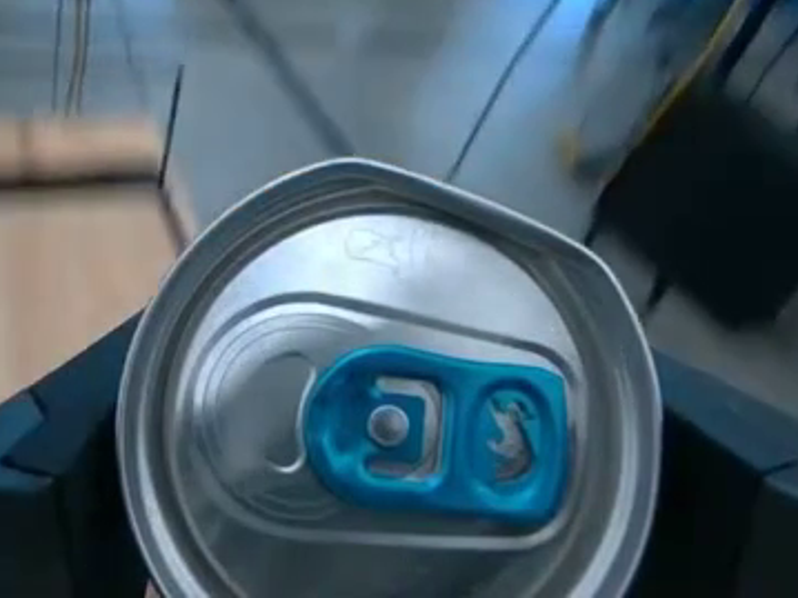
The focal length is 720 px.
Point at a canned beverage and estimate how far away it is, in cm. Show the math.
Location: (392, 405)
Edges: (123, 379), (654, 379)
Apparent size = 654 - 123 = 531 px
Physical size ≈ 5.4 cm
Distance from the camera = focal length * physical size / apparent size = 720 * 5.4 / 531 = 7.3 cm
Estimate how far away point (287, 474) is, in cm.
6.9
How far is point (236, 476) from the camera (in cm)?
7.0
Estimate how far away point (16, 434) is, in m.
0.065
